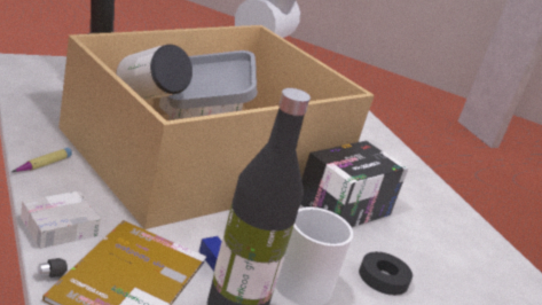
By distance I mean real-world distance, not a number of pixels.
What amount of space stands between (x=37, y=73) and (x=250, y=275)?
723 millimetres

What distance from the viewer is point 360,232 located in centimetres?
111.7

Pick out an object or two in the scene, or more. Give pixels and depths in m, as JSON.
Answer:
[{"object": "book", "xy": [126, 282], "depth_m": 0.867}, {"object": "box", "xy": [353, 182], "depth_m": 1.057}, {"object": "plug", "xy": [53, 267], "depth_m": 0.841}]

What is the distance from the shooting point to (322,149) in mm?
1149

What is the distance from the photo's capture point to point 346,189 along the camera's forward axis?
1063 mm

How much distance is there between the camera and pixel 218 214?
1.062 metres

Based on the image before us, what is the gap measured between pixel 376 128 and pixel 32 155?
0.707 meters

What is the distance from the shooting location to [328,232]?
0.964 metres

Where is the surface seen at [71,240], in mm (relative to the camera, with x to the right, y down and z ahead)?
(-265, 117, 919)

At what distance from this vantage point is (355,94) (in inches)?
46.43

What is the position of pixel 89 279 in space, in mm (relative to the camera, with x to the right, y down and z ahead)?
(-223, 157, 855)

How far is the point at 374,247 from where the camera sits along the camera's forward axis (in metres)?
1.091

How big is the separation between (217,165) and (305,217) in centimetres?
15.0

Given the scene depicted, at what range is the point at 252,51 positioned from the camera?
1354mm
